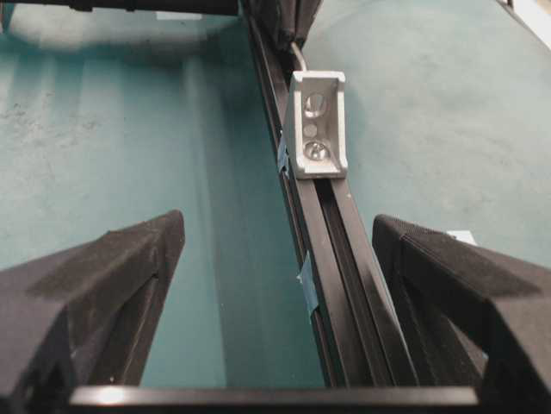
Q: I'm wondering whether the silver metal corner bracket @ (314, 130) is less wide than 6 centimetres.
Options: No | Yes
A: Yes
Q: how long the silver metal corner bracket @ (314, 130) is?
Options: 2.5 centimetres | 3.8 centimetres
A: 3.8 centimetres
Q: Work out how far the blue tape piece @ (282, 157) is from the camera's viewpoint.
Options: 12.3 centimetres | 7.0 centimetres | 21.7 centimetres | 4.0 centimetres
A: 21.7 centimetres
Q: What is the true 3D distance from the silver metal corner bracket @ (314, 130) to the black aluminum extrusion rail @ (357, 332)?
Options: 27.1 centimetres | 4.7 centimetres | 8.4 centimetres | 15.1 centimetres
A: 8.4 centimetres
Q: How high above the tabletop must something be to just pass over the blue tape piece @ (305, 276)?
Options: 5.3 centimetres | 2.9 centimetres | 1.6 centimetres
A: 2.9 centimetres
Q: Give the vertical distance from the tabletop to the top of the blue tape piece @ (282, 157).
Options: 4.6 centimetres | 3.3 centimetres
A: 3.3 centimetres
